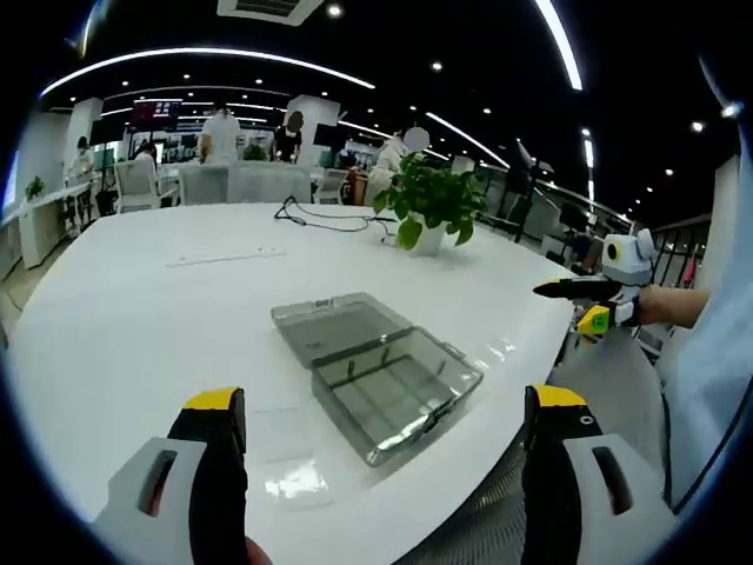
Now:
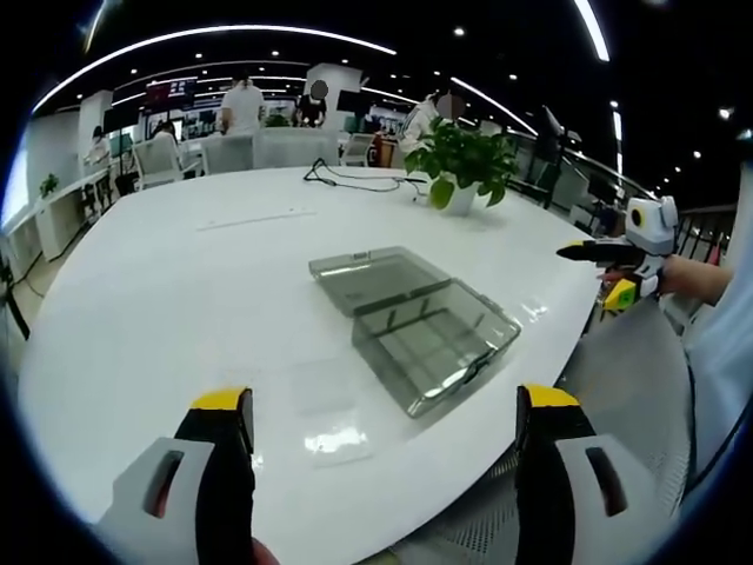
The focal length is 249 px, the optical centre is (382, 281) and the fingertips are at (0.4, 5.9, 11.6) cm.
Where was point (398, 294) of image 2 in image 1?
[358, 344]
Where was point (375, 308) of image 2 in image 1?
[334, 360]
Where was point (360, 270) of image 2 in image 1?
[322, 317]
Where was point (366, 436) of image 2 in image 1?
[326, 483]
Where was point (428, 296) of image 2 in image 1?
[390, 344]
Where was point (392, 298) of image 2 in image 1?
[352, 348]
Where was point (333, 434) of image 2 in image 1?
[293, 481]
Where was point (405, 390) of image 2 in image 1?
[362, 441]
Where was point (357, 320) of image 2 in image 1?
[315, 372]
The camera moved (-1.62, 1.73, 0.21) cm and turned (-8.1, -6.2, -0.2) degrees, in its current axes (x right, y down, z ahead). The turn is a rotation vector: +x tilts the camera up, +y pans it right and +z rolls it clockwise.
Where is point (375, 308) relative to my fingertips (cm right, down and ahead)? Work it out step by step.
Match in image 1: (334, 360)
Lens distortion: too large to triangulate
Depth by eye ≈ 26.0 cm
Right of the camera = (x - centre x) · depth / focal length = (375 - 382) · 26.0 / 249 = -0.7 cm
Down from the camera = (y - centre y) · depth / focal length = (308 - 281) · 26.0 / 249 = 2.8 cm
Offset = (right, down, depth) - fingertips = (-0.7, 2.8, 26.0) - (0.4, 5.9, 11.6) = (-1.1, -3.1, 14.4) cm
Between the fingers? no
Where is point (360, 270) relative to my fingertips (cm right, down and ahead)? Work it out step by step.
Match in image 1: (322, 317)
Lens distortion: too large to triangulate
Depth by eye ≈ 33.7 cm
Right of the camera = (x - centre x) · depth / focal length = (360 - 382) · 33.7 / 249 = -3.0 cm
Down from the camera = (y - centre y) · depth / focal length = (270 - 281) · 33.7 / 249 = -1.5 cm
Offset = (right, down, depth) - fingertips = (-3.0, -1.5, 33.7) - (0.4, 5.9, 11.6) = (-3.4, -7.4, 22.1) cm
Between the fingers? no
